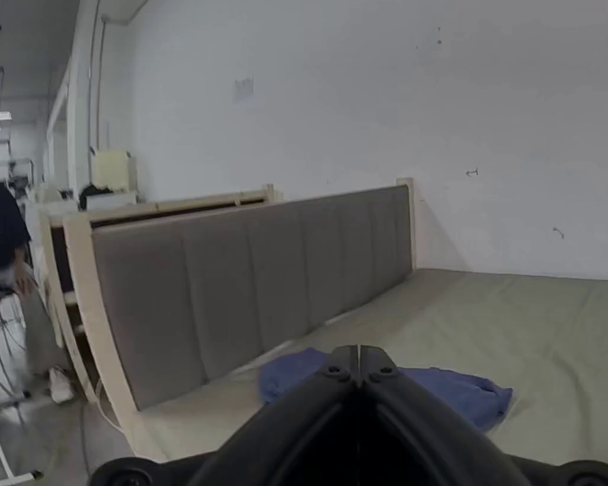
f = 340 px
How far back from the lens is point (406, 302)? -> Roughly 1010 millimetres
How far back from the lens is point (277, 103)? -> Roughly 1779 millimetres
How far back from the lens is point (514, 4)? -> Roughly 844 millimetres
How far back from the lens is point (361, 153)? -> Roughly 1463 millimetres
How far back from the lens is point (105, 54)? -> Roughly 3363 millimetres
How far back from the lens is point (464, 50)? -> Roughly 1035 millimetres
